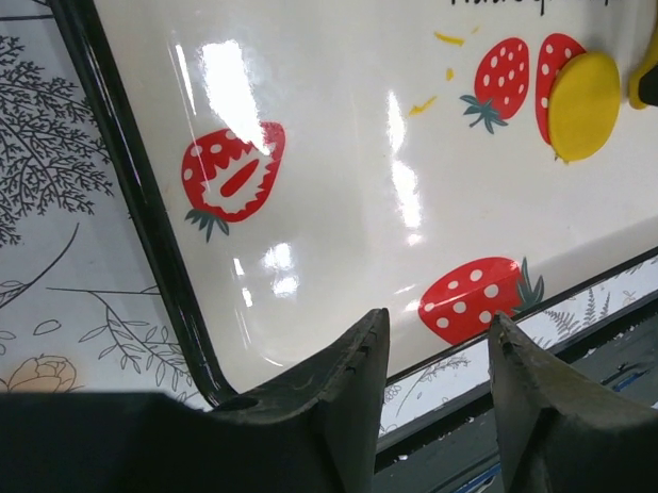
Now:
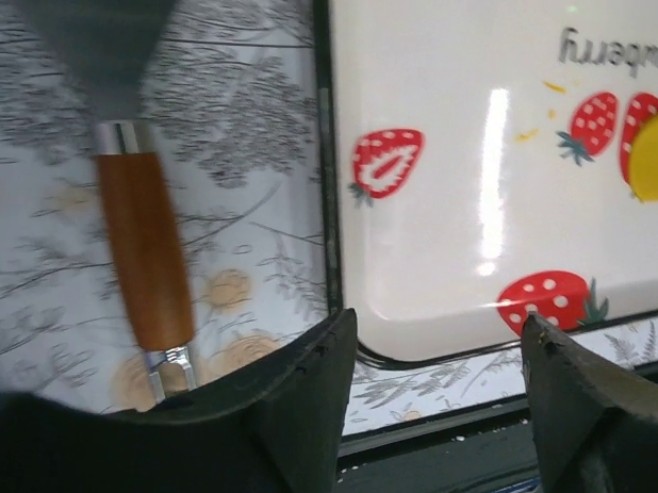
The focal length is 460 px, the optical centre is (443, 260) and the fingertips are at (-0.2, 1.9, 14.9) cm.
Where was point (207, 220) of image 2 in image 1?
out of view
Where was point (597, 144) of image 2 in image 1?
[509, 104]
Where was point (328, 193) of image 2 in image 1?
[150, 232]
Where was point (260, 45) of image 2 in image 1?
out of view
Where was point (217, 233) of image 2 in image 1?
out of view
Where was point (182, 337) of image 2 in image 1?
out of view
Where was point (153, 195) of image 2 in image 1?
out of view
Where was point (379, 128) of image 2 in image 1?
[215, 127]
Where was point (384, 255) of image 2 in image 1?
[263, 288]
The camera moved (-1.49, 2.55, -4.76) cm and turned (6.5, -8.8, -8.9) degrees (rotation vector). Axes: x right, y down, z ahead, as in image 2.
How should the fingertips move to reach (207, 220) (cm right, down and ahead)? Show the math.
Match in image 1: out of view, so can't triangulate
Depth by eye ≈ 19.7 cm
Right of the camera = (x - centre x) × depth / focal length = (207 - 443) × 19.7 / 460 = -10.1 cm
Down from the camera = (y - centre y) × depth / focal length = (220 - 260) × 19.7 / 460 = -1.7 cm
From the fingertips = (right, down, depth) - fingertips = (-10.1, -1.7, 19.7) - (-0.2, 1.9, 14.9) = (-9.9, -3.6, 4.8) cm
Between the fingers? no
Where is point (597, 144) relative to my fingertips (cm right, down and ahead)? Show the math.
Match in image 1: (509, 104)
Lens distortion: small
With the camera's turn undone = (509, 104) rotated by (-6.5, 8.8, 8.9) degrees = (600, 173)
Parallax in y = 173 - 144 = 29 px
Pixels from centre = 173 - 260 = -87 px
Depth = (focal length × move down - pixels from centre × move ahead) / parallax = (460 × 2.55 - (-87) × (-4.76)) / 29 = (1173 - 414.12) / 29 = 758.88 / 29 = 26.2 cm
Right of the camera ≈ 8.9 cm
Down from the camera ≈ -6.6 cm
From the fingertips = (right, down, depth) - fingertips = (8.9, -6.6, 26.2) - (-0.2, 1.9, 14.9) = (9.1, -8.5, 11.3) cm
Between the fingers? no
